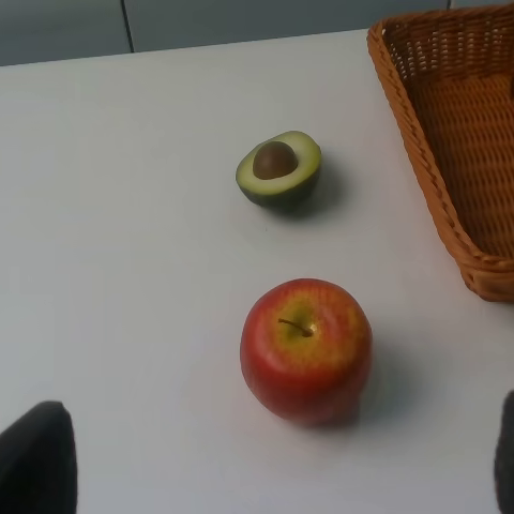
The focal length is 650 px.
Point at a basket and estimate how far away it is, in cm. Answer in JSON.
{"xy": [484, 161], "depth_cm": 52.0}
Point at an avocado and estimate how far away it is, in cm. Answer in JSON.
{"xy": [280, 167], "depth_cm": 47.8}
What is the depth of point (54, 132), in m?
0.56
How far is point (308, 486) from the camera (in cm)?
37.4
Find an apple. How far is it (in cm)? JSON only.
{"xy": [307, 349], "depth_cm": 35.3}
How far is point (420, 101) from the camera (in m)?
0.57
